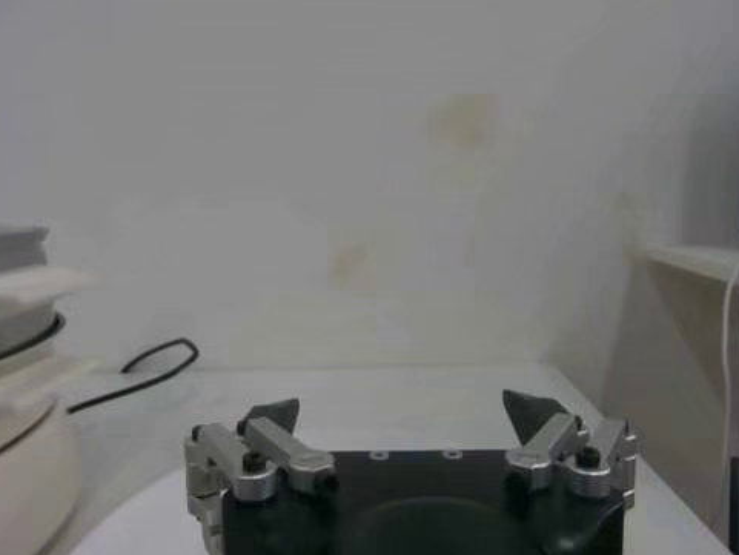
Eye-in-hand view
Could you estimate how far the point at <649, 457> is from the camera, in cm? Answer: 71.0cm
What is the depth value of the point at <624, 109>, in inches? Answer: 24.8in
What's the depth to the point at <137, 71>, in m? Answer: 0.632m
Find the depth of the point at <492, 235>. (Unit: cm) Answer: 66.0cm
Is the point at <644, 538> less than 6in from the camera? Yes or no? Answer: no
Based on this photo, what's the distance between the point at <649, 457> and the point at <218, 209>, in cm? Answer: 69.2cm
